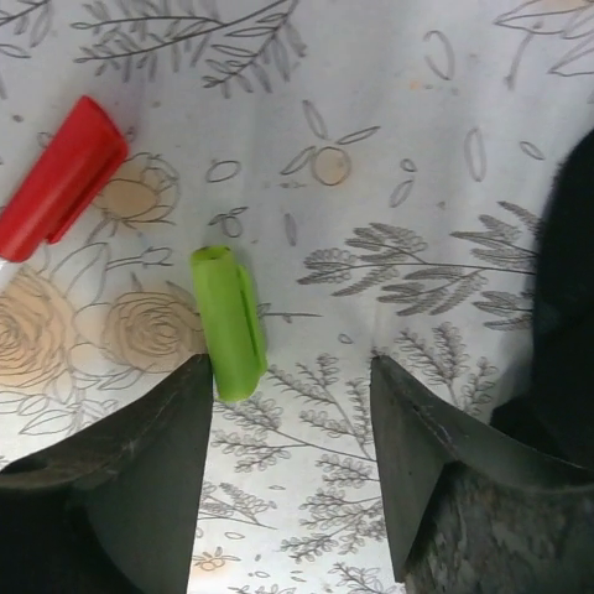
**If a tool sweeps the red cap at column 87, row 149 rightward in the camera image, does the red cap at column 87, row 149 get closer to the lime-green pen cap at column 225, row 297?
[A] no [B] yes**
[B]

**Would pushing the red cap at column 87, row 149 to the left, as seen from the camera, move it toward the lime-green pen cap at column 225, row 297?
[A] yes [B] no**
[B]

